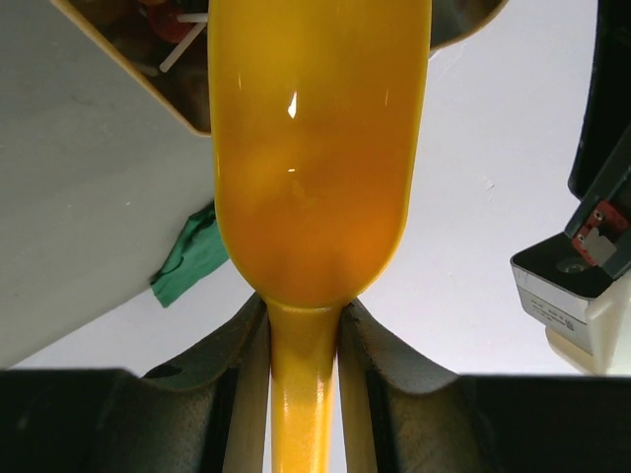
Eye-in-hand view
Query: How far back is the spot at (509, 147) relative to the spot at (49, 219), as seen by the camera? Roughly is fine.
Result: About 23 cm.
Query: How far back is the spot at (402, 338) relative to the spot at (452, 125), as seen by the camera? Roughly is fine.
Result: About 23 cm.
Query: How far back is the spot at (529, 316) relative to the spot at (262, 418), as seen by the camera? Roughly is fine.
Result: About 45 cm.
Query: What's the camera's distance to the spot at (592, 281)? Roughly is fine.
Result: About 11 cm.
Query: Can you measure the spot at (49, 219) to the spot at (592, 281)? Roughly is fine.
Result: About 27 cm.
